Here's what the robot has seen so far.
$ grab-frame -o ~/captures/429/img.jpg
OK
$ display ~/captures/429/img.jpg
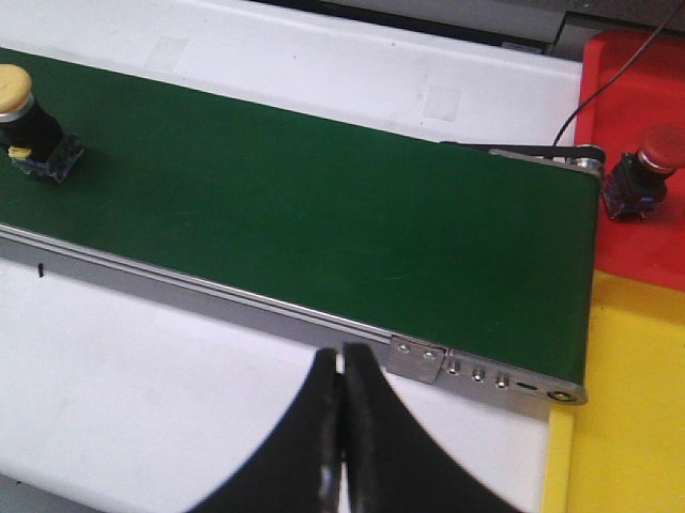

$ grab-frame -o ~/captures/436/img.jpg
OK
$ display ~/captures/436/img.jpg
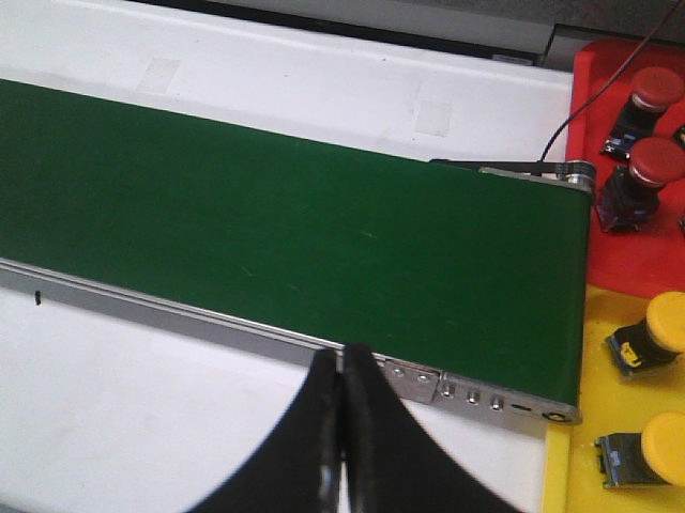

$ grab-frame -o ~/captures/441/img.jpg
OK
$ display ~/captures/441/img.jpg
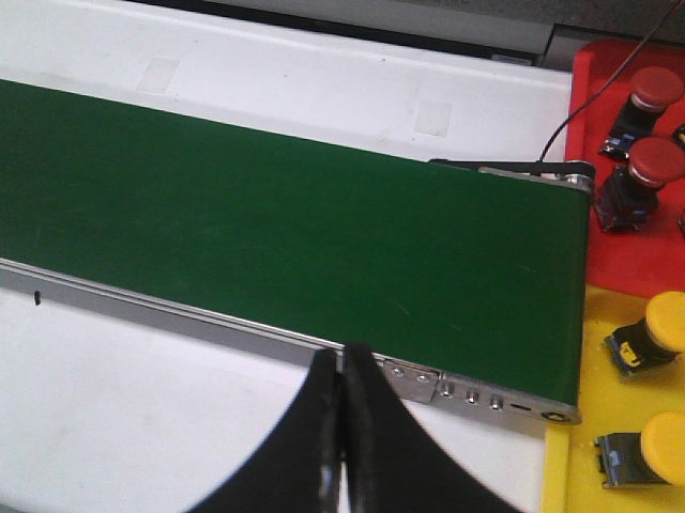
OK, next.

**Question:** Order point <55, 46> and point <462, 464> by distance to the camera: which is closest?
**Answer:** Point <462, 464>.

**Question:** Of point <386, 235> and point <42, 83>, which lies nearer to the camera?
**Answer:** Point <386, 235>.

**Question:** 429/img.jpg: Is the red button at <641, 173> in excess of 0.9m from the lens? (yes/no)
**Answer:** No.

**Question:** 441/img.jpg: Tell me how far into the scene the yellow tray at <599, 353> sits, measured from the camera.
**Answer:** Approx. 0.377m.

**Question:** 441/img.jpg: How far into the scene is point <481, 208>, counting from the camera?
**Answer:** Approx. 0.362m.

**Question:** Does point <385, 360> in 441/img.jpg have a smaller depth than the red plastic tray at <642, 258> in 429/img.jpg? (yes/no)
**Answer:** Yes.

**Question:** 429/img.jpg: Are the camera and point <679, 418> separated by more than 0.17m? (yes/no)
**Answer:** Yes.

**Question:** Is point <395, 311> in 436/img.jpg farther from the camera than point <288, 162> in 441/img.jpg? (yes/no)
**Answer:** No.

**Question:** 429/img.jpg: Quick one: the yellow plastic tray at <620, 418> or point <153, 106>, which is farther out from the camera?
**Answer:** Point <153, 106>.

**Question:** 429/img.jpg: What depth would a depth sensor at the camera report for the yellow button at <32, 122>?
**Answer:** Approx. 0.328m.

